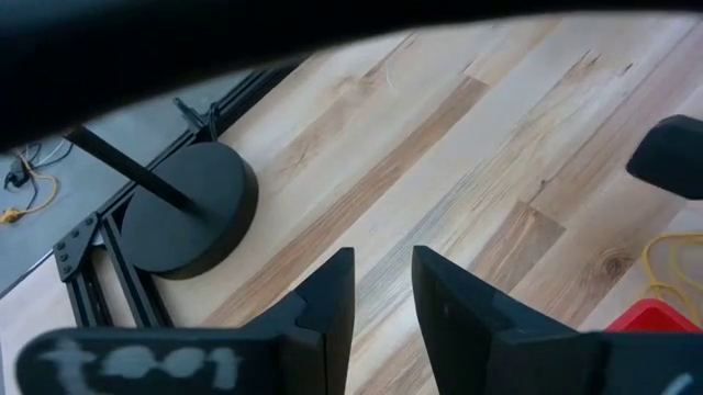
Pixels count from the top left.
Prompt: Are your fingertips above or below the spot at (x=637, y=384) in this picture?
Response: above

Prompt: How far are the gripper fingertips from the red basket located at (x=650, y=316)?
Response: 15.8 cm

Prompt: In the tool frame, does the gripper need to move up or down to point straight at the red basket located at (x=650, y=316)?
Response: down

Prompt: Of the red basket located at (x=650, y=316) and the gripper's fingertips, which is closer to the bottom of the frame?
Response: the red basket located at (x=650, y=316)

